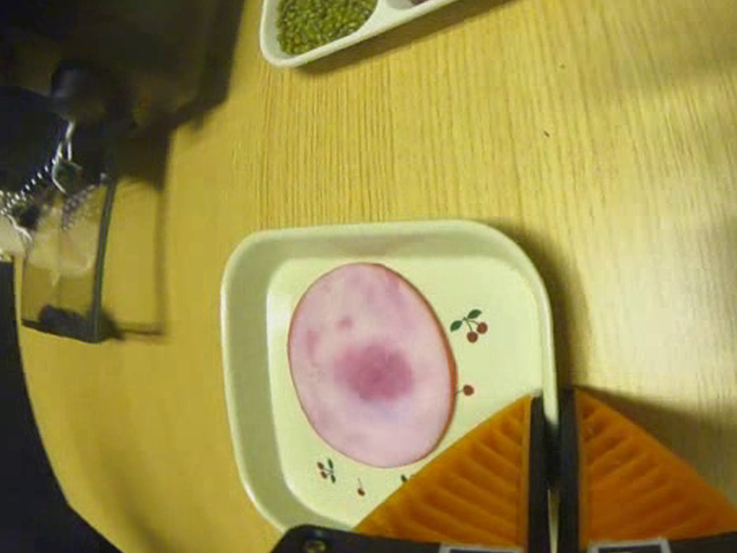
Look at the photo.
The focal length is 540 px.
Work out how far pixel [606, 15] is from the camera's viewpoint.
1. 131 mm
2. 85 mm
1
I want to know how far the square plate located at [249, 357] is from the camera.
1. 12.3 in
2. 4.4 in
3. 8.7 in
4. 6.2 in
3
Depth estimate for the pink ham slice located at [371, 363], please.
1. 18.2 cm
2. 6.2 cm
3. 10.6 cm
1
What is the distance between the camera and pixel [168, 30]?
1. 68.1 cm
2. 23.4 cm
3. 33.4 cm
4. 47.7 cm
2
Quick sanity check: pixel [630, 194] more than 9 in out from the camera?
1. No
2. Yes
1
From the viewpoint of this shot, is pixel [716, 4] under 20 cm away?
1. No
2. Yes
2
